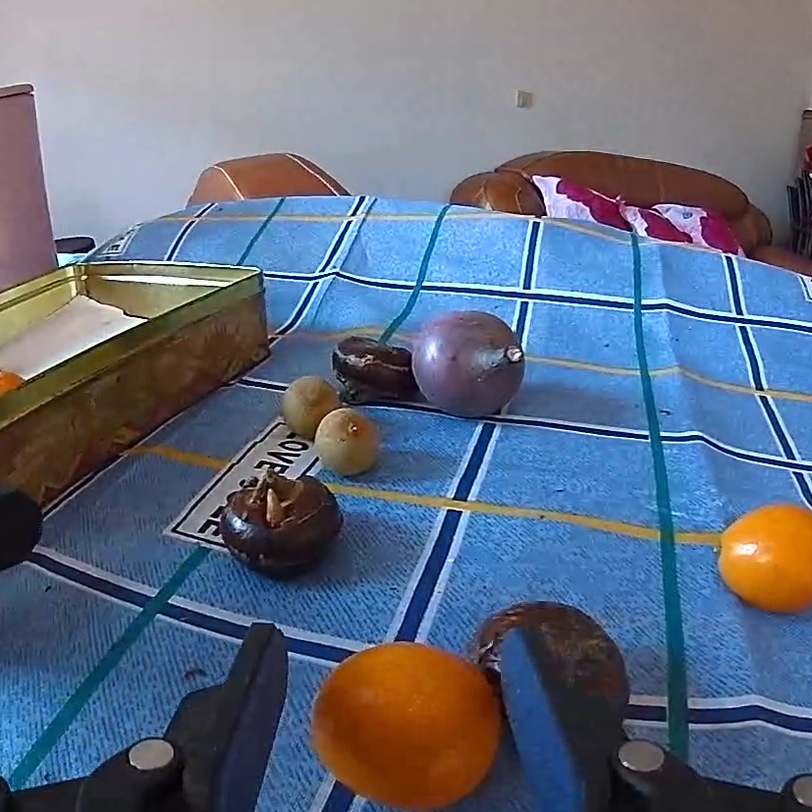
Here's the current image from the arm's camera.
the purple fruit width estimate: 0.050 meters
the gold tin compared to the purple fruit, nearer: The gold tin
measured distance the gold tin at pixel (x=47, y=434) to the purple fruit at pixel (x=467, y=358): 0.180 meters
